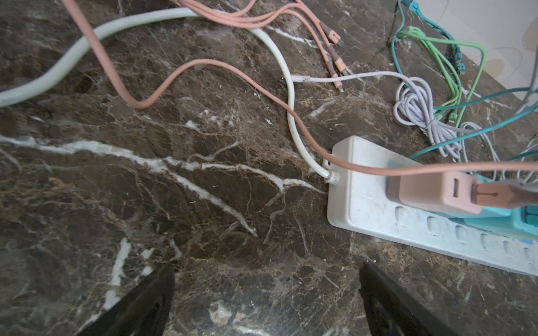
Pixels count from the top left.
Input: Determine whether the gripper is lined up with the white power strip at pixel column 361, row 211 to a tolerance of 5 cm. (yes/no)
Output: No.
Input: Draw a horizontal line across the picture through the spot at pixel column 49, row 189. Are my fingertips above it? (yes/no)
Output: No.
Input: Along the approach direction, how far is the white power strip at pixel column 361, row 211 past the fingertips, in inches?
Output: 2.5
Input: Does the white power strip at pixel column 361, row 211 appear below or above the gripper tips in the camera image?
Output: Above.
